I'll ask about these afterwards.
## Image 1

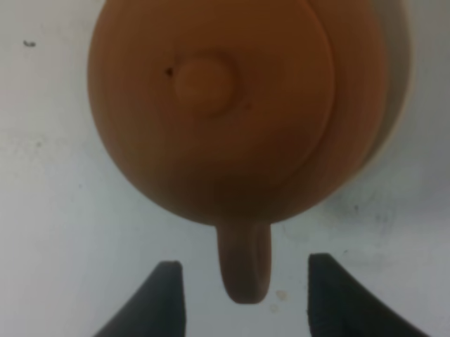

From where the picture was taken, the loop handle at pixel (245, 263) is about 5.0 inches away.
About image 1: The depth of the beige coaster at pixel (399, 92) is 6.1 inches.
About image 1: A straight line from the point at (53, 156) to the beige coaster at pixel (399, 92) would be 5.8 inches long.
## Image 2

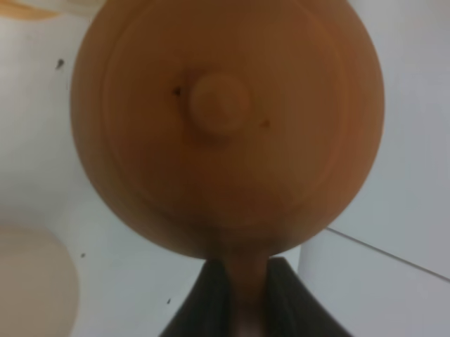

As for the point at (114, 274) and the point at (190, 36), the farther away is the point at (114, 274).
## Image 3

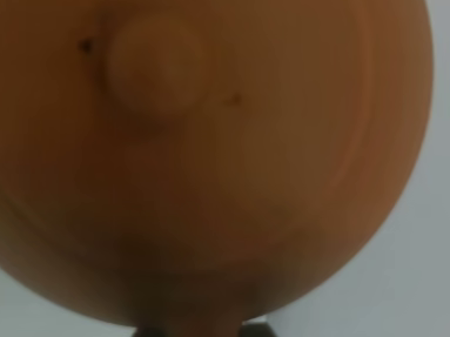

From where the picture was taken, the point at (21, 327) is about 10.8 inches away.
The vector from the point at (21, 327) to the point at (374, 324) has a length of 10.0 inches.
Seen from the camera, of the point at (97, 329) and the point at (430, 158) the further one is the point at (430, 158).
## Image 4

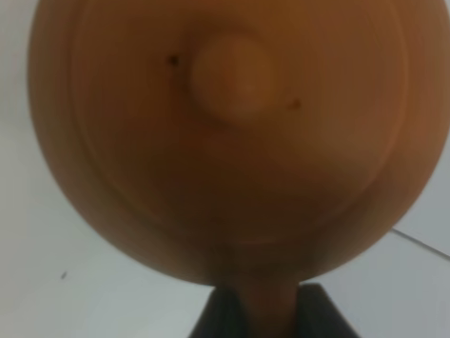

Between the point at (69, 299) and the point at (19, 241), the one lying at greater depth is the point at (69, 299).
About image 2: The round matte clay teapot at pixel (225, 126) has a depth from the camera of 5.4 inches.
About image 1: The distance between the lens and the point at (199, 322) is 8.0 inches.
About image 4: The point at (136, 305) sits 15.6 inches from the camera.
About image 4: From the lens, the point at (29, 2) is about 7.9 inches away.
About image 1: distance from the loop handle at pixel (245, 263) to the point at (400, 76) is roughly 3.4 inches
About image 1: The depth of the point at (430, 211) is 6.6 inches.
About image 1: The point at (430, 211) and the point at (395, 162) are 0.9 inches apart.
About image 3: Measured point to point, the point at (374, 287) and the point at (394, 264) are 0.8 inches apart.
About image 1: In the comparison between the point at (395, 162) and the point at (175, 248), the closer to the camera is the point at (395, 162).
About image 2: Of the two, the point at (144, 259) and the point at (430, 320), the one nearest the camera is the point at (144, 259).
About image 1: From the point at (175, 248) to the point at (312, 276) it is 3.8 inches.
